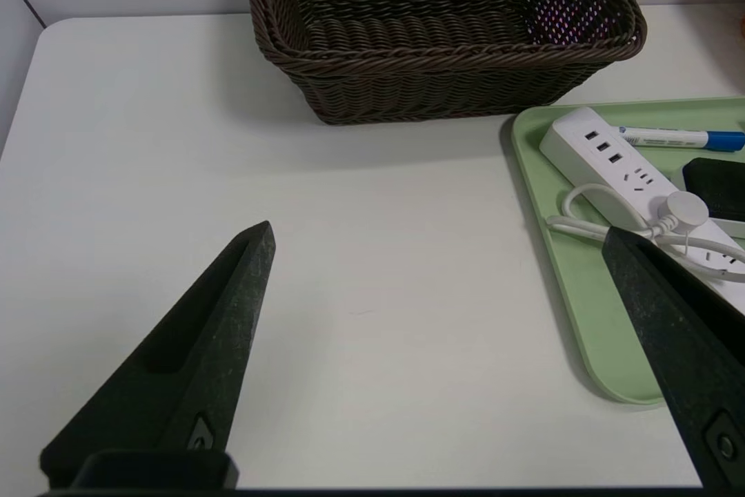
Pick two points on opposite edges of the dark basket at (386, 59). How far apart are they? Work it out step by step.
Actual size ≈ 24.6 cm
Edge pixels: (272, 62), (610, 62)
Apparent size = 610 − 272 = 338 px
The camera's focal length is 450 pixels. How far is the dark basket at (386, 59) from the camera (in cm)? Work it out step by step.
Distance = focal length × actual size / apparent size = 450 × 24.6 / 338 = 32.8 cm
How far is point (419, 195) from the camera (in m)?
0.37
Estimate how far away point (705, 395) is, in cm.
8.2
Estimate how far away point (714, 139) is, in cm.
40.3
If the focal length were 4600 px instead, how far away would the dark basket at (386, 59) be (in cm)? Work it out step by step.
Distance = focal length × actual size / apparent size = 4600 × 24.6 / 338 = 334.8 cm
